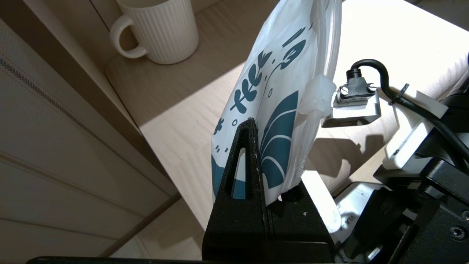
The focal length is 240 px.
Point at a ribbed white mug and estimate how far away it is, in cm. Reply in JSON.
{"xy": [160, 19], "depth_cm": 29.9}
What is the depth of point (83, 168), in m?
0.596
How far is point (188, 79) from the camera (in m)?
0.336
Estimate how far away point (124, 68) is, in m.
0.361
